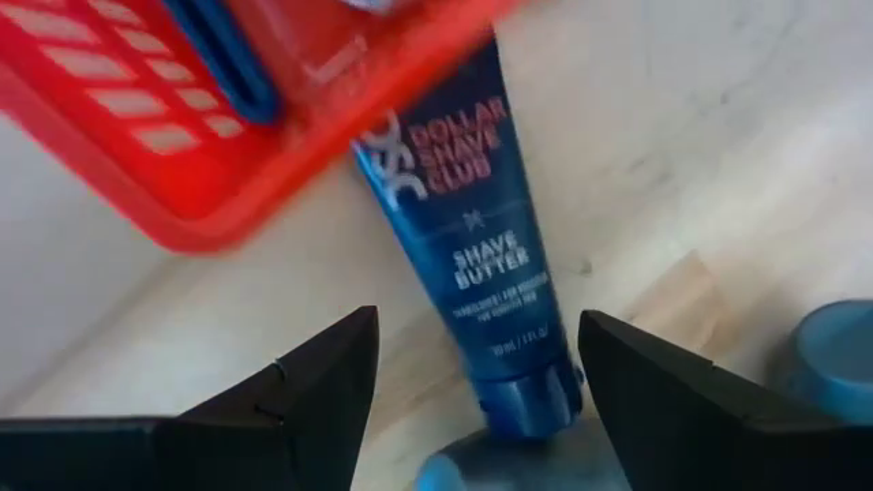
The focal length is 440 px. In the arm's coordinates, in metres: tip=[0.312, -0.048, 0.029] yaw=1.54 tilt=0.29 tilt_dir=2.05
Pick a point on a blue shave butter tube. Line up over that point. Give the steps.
Blue shave butter tube: at (471, 259)
Spot straight below the gripper: (480, 326)
Error right in the picture ≈ -0.002 m
Error up in the picture ≈ 0.017 m
Picture right, in the arm's axes = (cos(yaw), sin(yaw)) = (cos(1.54), sin(1.54)) = (0.031, 1.000)
Picture up, in the arm's axes = (-sin(yaw), cos(yaw)) = (-1.000, 0.031)
Move = error right × picture right + error up × picture up = -0.002 × (0.031, 1.000) + 0.017 × (-1.000, 0.031) = (-0.017, -0.001) m
Target = tip + move = (0.312, -0.048) + (-0.017, -0.001) = (0.295, -0.049) m
Distance to move = √((-0.017)² + (-0.001)²) = 0.017 m
Lined up before moving (within 0.02 m)? 0.017 < 0.02, so yes
